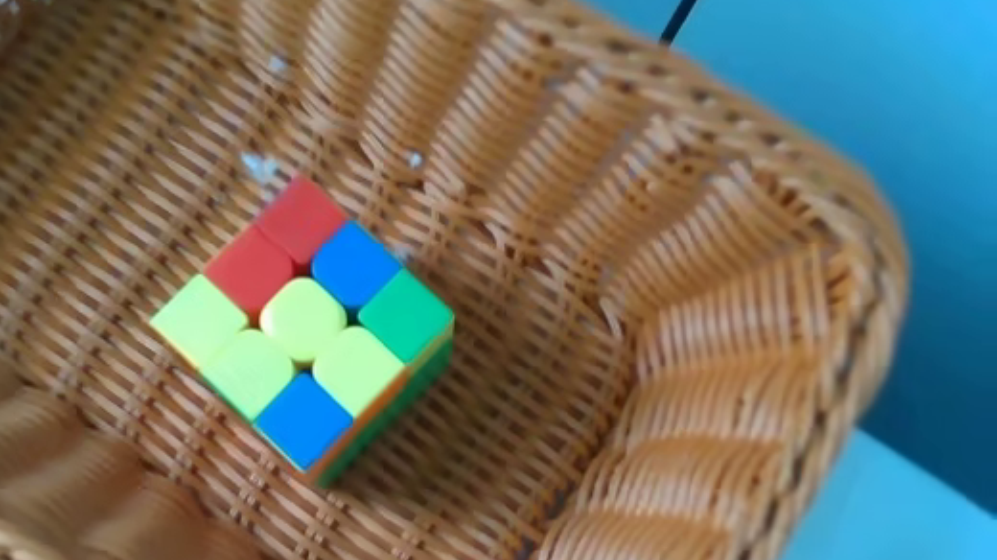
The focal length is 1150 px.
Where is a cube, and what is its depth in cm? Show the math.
Location: (303, 319)
Opposite edges: (235, 406), (388, 253)
Size in the image = sqrt((388 - 235)**2 + (406 - 253)**2) = 216 px
Physical size ~ 5.7 cm
Distance from the camera = focal length * physical size / size in the image = 1150 * 5.7 / 216 = 30.3 cm
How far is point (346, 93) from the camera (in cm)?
35.5
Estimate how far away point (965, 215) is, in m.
0.448
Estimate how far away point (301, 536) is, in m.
0.352
